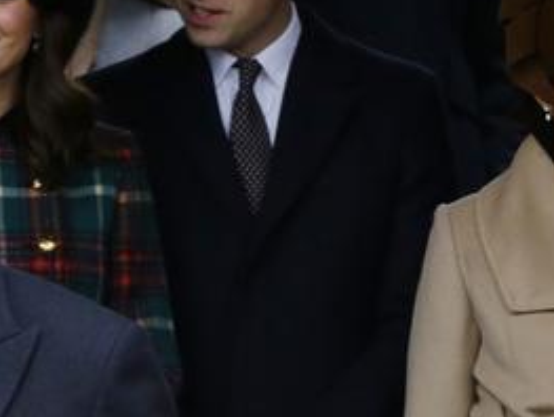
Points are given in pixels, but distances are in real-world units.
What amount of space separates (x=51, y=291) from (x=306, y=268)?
3212mm

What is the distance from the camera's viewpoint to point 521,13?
13.6 metres

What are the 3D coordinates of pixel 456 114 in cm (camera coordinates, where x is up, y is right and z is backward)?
(23, 43, -1558)

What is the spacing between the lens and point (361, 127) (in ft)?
47.5

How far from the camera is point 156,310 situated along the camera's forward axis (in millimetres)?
13326

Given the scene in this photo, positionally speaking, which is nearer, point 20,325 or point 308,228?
point 20,325

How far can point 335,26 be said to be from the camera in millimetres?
15581

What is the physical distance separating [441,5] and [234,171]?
1.31 m

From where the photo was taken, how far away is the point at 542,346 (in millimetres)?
13286

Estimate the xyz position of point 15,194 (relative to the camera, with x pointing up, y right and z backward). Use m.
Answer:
(0.03, -0.54, -13.35)

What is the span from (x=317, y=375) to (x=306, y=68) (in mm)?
826

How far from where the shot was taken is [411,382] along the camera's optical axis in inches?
529

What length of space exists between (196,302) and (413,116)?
2.42 feet

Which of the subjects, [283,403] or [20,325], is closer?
[20,325]

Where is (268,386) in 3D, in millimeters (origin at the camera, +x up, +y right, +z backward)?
(-387, -18, -14042)

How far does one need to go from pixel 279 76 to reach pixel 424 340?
52.0 inches

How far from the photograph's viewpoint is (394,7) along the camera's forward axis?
611 inches

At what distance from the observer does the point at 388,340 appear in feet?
46.2

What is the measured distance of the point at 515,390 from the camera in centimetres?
1328

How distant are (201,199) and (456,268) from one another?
3.17 feet
